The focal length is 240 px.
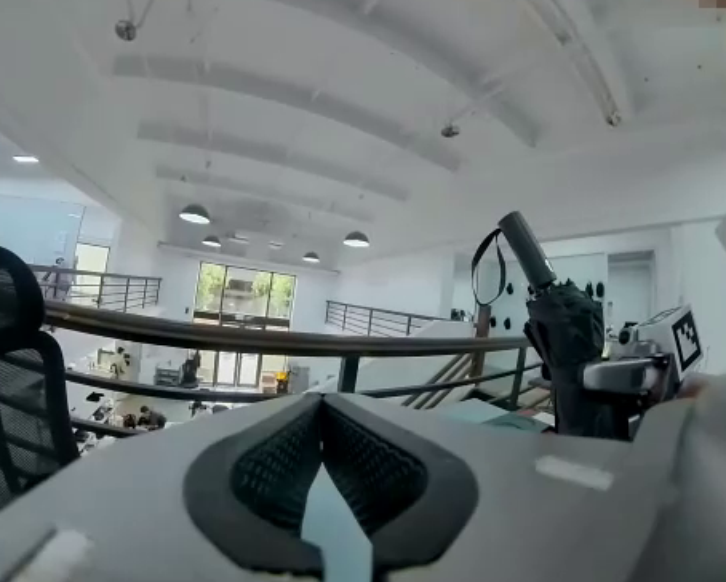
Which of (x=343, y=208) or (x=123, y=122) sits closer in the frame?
(x=123, y=122)

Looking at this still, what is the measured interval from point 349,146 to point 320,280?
3860 mm

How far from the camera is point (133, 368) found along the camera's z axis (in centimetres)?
469.4

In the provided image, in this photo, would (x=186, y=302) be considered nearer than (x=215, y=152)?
No

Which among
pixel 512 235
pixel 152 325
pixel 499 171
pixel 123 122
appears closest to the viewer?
pixel 512 235

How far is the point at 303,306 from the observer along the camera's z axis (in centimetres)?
653.4

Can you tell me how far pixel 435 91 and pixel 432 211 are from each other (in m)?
2.94

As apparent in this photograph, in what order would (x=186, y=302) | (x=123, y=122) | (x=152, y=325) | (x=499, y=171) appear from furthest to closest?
(x=186, y=302)
(x=499, y=171)
(x=123, y=122)
(x=152, y=325)

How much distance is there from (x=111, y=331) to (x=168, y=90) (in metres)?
3.74

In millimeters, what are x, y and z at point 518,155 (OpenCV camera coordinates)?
(2588, -2090, 3340)

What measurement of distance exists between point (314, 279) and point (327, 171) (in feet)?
10.39

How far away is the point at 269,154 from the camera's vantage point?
12.184 ft

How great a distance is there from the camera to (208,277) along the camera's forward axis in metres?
5.58

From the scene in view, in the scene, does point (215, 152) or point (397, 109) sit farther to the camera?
point (215, 152)

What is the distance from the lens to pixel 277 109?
2773mm

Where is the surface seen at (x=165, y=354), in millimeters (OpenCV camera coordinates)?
(-5652, 1974, 5485)

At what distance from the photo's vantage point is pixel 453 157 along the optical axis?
3.69 metres

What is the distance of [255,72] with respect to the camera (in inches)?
84.04

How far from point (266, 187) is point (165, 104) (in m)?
2.64

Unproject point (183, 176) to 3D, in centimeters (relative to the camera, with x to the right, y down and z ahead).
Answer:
(-353.4, -231.8, 366.9)

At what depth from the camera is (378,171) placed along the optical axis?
427.2 centimetres

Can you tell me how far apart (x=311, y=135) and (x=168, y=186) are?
349.1cm

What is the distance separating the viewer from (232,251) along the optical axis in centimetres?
572.3
